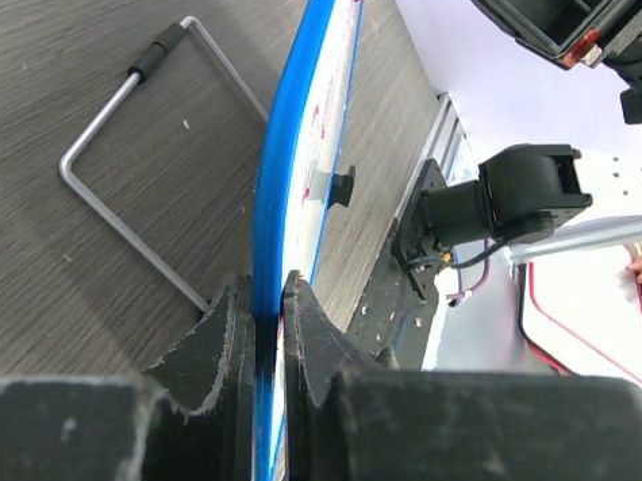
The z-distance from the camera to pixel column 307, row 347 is 9.2 cm.
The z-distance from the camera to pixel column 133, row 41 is 27.7 cm.
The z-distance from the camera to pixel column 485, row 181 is 52.9 cm.
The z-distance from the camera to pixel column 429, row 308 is 53.9 cm.
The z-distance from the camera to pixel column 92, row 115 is 24.5 cm.
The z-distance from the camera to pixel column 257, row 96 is 36.8 cm.
